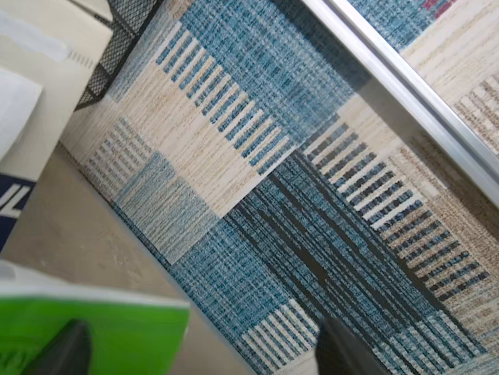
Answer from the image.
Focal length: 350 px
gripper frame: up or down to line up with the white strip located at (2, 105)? up
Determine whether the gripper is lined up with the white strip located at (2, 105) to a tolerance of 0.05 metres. no
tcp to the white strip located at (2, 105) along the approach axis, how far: 0.093 metres
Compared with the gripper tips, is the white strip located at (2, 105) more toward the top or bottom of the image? top
